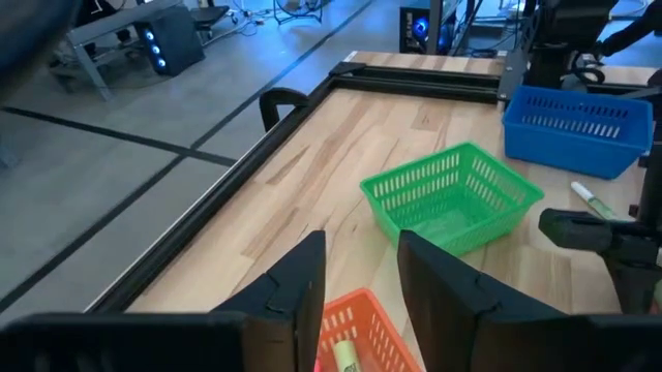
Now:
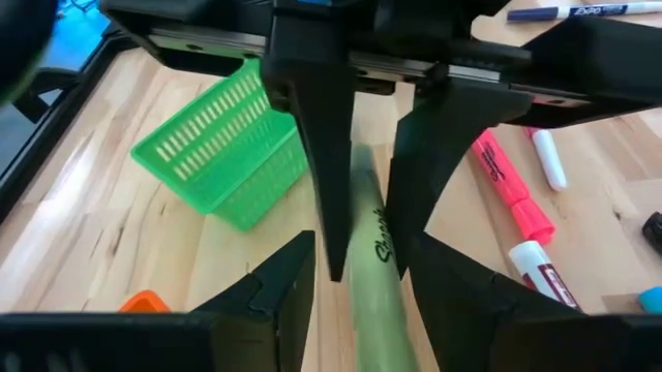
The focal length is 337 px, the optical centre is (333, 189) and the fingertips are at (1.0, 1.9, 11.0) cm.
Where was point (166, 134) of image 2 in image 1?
[384, 179]
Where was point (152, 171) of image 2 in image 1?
[369, 199]
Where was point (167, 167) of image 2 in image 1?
[374, 202]
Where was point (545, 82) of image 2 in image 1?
out of view
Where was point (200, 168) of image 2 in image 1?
[391, 209]
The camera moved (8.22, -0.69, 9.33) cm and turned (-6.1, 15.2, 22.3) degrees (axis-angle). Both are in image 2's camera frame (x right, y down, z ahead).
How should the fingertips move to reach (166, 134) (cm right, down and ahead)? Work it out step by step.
In image 1: (384, 179)
Lens distortion: small
Corrected for the turn = (384, 179) rotated by (6.1, -15.2, -22.3) degrees = (282, 142)
Parallax in x = 282 - 166 = 116 px
Pixels from centre = 282 - 333 = -51 px
Depth = (focal length · move right - pixels from centre · move ahead) / parallax = (337 · 8.22 - (-51) · 9.33) / 116 = (2770.14 - (-475.83)) / 116 = 3245.97 / 116 = 28.0 cm
Right of the camera = (x - centre x) · depth / focal length = (166 - 333) · 28.0 / 337 = -13.9 cm
Down from the camera = (y - centre y) · depth / focal length = (134 - 189) · 28.0 / 337 = -4.6 cm
From the fingertips = (right, down, depth) - fingertips = (-13.9, -4.6, 28.0) - (1.0, 1.9, 11.0) = (-14.9, -6.5, 17.0) cm
Between the fingers? no
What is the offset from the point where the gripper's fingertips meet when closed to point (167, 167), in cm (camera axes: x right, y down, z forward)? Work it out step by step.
In image 1: (374, 202)
Lens distortion: small
Corrected for the turn = (374, 202) rotated by (6.1, -15.2, -22.3) degrees = (281, 167)
Parallax in x = 281 - 167 = 114 px
Pixels from centre = 281 - 333 = -52 px
Depth = (focal length · move right - pixels from centre · move ahead) / parallax = (337 · 8.22 - (-52) · 9.33) / 114 = (2770.14 - (-485.16)) / 114 = 3255.3 / 114 = 28.6 cm
Right of the camera = (x - centre x) · depth / focal length = (167 - 333) · 28.6 / 337 = -14.1 cm
Down from the camera = (y - centre y) · depth / focal length = (167 - 189) · 28.6 / 337 = -1.9 cm
From the fingertips = (right, down, depth) - fingertips = (-14.1, -1.9, 28.6) - (1.0, 1.9, 11.0) = (-15.1, -3.8, 17.6) cm
Between the fingers? no
